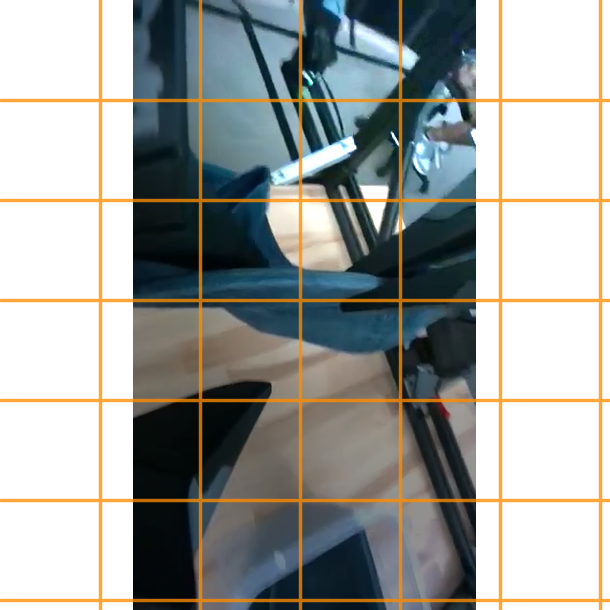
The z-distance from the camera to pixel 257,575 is 25 cm.
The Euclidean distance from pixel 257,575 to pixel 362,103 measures 268 cm.
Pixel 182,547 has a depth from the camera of 5 cm.
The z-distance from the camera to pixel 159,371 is 38 cm.
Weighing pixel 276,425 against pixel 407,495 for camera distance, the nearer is pixel 276,425.
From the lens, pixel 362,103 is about 227 cm away.
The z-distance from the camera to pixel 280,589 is 35 cm.
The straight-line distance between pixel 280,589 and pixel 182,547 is 42 cm.
